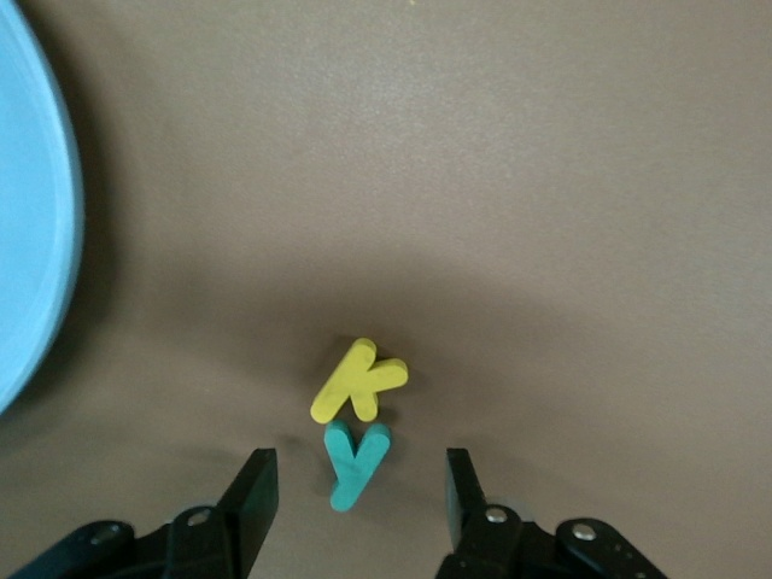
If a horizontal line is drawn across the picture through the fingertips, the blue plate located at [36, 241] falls above it.
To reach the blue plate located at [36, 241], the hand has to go left.
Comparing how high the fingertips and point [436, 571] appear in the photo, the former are higher.
